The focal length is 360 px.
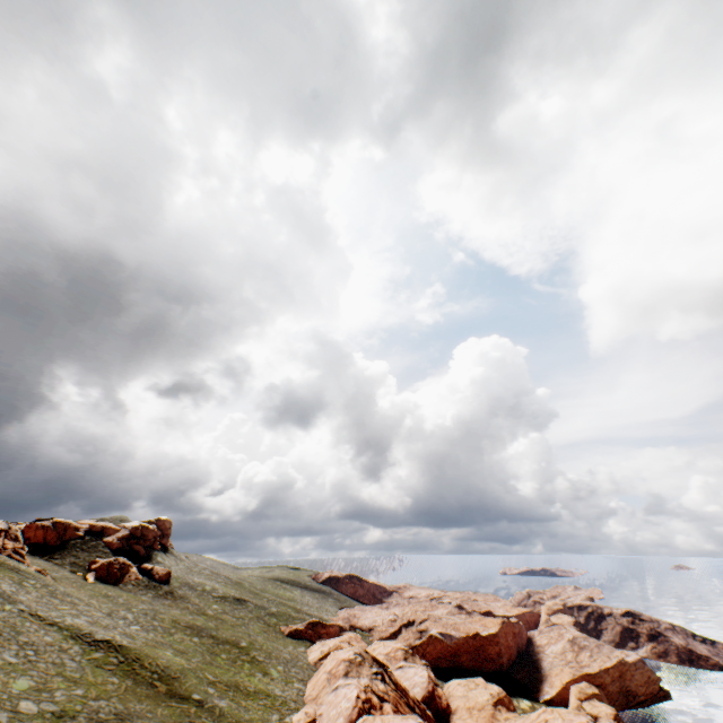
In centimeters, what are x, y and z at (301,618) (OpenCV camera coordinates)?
(-1246, 5296, 7450)

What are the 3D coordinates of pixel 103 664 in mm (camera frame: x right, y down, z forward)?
(-23631, 27768, 33094)

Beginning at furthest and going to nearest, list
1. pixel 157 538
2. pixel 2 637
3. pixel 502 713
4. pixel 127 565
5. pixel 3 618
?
pixel 157 538 → pixel 127 565 → pixel 502 713 → pixel 3 618 → pixel 2 637

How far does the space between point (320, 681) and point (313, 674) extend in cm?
752

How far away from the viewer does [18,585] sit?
133 ft

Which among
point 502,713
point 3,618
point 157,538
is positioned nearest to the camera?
point 3,618

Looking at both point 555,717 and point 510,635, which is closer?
point 555,717

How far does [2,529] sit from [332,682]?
52.1 metres

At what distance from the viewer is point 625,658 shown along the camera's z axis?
228 ft

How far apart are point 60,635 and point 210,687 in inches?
603

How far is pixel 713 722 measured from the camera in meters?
61.5

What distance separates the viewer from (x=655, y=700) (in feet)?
223

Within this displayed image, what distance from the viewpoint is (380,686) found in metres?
41.2

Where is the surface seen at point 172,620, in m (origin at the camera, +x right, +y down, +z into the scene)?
(-27.48, 37.65, 52.50)

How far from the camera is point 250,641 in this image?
54688mm

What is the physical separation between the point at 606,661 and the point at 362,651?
56605mm

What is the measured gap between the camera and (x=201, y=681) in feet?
122

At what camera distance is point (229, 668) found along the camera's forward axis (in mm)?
44500

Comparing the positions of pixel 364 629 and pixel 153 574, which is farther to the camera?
pixel 364 629

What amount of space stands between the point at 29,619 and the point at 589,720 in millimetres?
62720

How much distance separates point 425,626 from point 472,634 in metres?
9.49

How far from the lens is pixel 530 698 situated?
6544 centimetres

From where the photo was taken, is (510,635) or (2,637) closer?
(2,637)
